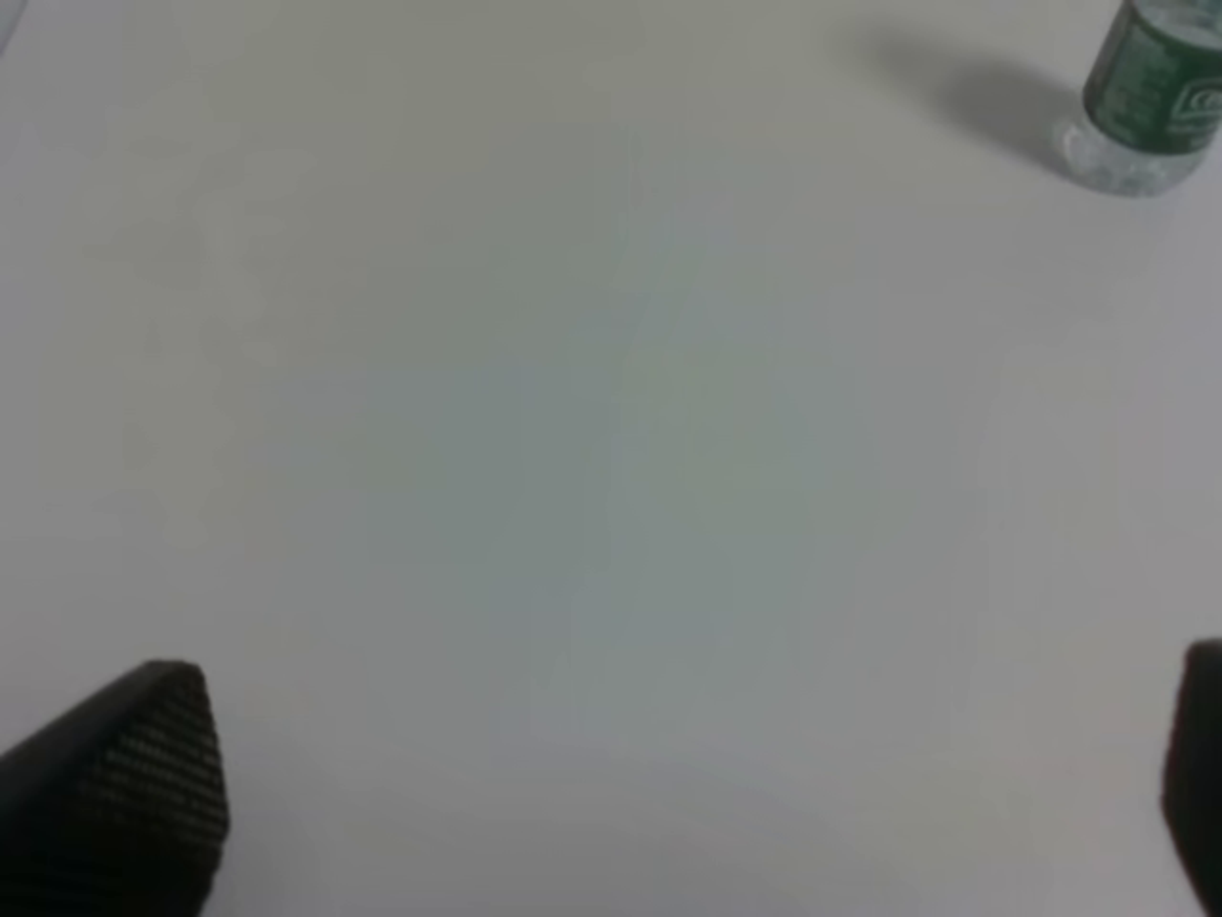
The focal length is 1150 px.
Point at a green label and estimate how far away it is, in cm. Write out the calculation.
Location: (1156, 85)
Opposite edges: (1131, 145), (1183, 41)
Apparent size = √((1183 − 1131)² + (145 − 41)²) = 116 px
Real size ≈ 4.5 cm
Distance from the camera = focal length × real size / apparent size = 1150 × 4.5 / 116 = 44.6 cm
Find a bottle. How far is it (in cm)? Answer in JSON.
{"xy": [1142, 128], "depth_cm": 45.0}
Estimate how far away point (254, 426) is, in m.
0.375
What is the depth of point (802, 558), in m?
0.355
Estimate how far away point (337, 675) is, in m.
0.321
